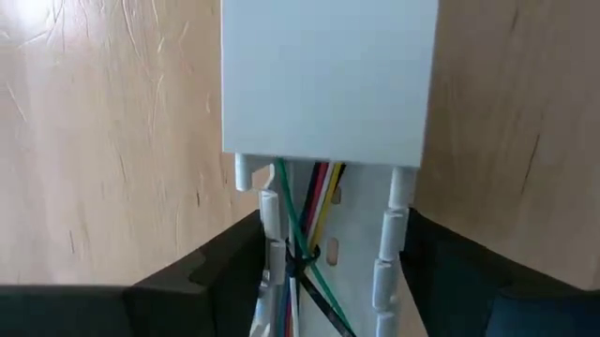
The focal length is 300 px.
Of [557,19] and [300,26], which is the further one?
[557,19]

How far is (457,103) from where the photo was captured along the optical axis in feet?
0.357

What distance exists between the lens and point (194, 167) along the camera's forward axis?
0.141 meters

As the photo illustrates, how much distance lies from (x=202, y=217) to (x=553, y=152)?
145 millimetres

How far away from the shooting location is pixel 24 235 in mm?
180

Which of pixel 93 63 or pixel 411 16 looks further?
pixel 93 63

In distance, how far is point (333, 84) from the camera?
69 mm

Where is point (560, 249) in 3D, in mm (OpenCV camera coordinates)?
(94, 28, 109)

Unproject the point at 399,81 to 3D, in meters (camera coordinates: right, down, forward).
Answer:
(0.021, -0.020, 0.067)

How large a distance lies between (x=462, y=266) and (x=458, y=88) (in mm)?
68

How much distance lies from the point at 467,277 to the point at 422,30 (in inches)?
2.15

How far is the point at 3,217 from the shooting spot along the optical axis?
182mm

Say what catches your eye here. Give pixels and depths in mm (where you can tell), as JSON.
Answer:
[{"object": "flat white cover strip", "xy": [327, 80], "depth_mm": 69}, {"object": "white slotted cable channel", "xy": [389, 271]}, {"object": "cables", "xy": [309, 220]}]

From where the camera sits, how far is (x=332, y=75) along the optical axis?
6.8 cm

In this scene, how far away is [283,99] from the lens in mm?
71

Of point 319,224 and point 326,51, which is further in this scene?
point 319,224

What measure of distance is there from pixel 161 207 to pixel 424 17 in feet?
0.457

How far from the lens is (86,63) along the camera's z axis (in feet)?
0.479
